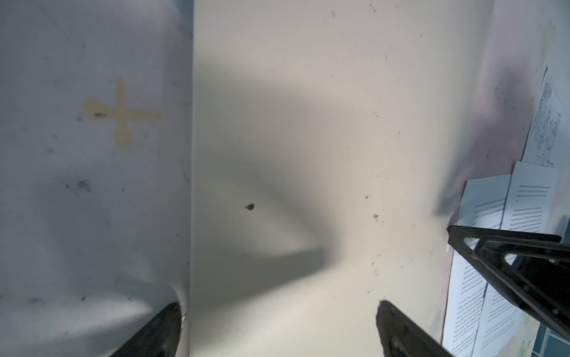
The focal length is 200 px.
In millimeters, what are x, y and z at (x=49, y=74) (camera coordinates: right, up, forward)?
(-77, 38, 67)

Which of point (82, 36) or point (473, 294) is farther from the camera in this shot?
point (473, 294)

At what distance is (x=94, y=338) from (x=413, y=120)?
0.678ft

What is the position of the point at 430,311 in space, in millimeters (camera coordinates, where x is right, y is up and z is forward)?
(166, -118, 214)

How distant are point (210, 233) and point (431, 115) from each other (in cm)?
17.0

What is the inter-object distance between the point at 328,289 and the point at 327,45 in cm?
13.4

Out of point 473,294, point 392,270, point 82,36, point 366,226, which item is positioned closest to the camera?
point 82,36

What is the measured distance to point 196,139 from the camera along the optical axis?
0.089m

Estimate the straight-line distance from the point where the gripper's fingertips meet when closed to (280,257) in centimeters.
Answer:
2.8

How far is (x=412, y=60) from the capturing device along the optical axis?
5.01 inches

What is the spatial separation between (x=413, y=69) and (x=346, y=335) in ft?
0.588

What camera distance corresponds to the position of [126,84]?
76 mm

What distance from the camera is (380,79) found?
0.117 metres

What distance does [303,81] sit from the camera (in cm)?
9.9

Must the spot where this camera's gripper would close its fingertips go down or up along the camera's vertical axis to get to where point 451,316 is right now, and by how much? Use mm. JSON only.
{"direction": "down", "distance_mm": 91}

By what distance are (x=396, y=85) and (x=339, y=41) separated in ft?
0.161

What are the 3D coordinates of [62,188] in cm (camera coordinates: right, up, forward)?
(-7.9, 0.2, 7.3)

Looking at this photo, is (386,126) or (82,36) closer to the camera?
(82,36)

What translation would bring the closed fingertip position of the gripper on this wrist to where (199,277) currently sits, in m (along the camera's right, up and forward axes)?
(-0.038, 0.012, 0.005)

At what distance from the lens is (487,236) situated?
0.500ft

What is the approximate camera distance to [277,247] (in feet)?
0.375

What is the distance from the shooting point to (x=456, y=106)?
0.163 meters

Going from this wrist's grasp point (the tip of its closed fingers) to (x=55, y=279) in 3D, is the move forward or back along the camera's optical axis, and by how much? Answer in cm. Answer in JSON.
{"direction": "back", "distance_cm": 1.9}

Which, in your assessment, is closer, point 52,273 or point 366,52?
point 52,273

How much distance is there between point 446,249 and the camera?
204 mm

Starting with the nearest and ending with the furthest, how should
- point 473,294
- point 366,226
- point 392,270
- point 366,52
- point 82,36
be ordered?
1. point 82,36
2. point 366,52
3. point 366,226
4. point 392,270
5. point 473,294
